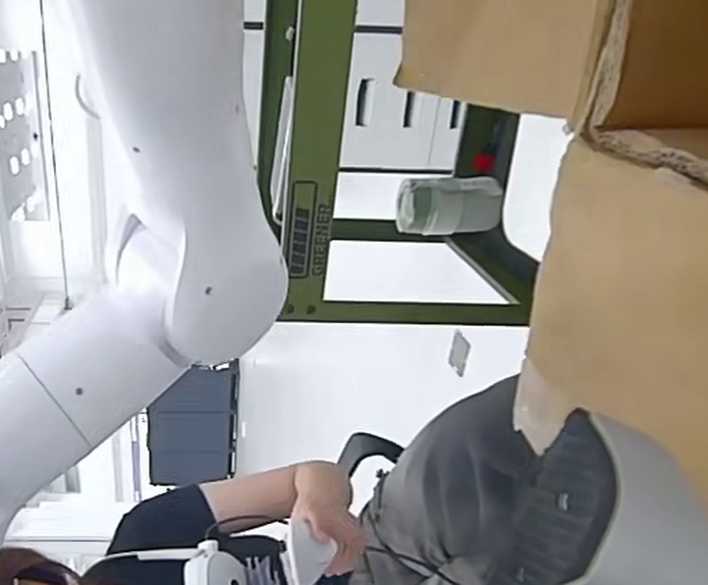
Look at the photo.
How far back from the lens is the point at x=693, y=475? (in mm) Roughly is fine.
Approx. 185 mm
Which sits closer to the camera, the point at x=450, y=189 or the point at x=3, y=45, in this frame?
The point at x=450, y=189
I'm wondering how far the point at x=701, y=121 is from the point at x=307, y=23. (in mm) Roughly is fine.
Approx. 462 mm
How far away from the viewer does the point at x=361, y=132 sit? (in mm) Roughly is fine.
Approx. 1896 mm
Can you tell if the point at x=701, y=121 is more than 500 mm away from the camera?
No
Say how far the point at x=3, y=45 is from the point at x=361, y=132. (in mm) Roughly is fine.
Approx. 6182 mm
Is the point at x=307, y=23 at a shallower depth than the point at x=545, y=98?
No
